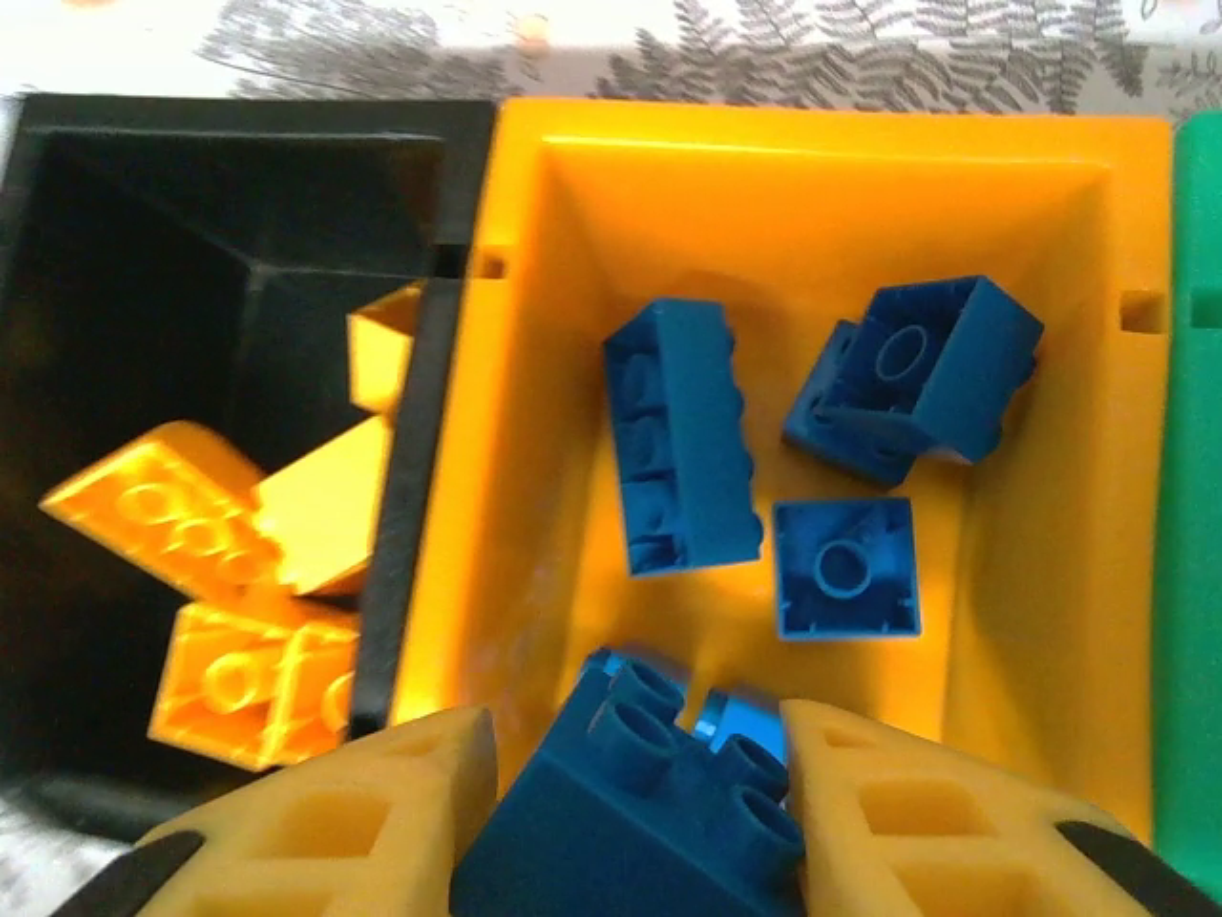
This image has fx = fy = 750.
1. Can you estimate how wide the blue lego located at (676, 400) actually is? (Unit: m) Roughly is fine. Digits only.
0.03
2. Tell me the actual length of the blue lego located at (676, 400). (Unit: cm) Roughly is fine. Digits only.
6
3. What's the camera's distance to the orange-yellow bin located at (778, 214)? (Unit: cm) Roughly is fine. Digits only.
16
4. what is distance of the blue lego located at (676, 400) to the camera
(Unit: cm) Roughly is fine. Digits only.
17
